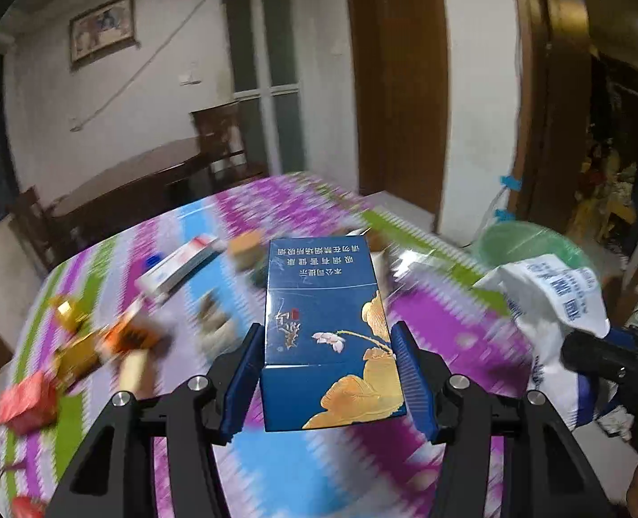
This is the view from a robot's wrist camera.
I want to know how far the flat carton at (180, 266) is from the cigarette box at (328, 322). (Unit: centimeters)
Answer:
About 32.0 centimeters.
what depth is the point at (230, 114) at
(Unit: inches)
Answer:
The point at (230, 114) sits about 77.3 inches away.
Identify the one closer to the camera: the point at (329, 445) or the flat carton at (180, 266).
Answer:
The point at (329, 445) is closer to the camera.
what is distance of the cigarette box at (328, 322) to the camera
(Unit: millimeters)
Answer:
It's roughly 114 millimeters from the lens.
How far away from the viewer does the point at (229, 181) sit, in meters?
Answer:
About 1.971 meters.
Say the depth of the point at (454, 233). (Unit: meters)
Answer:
Roughly 1.595 meters from the viewpoint.
